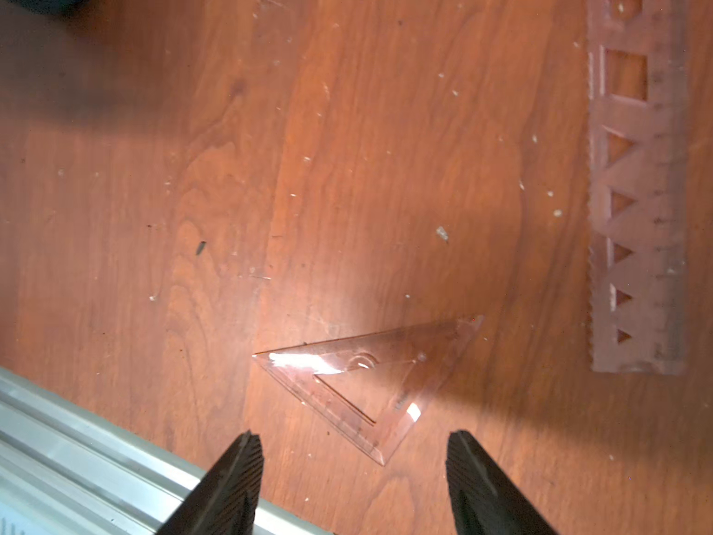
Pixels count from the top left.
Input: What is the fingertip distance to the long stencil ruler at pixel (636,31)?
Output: 0.177m
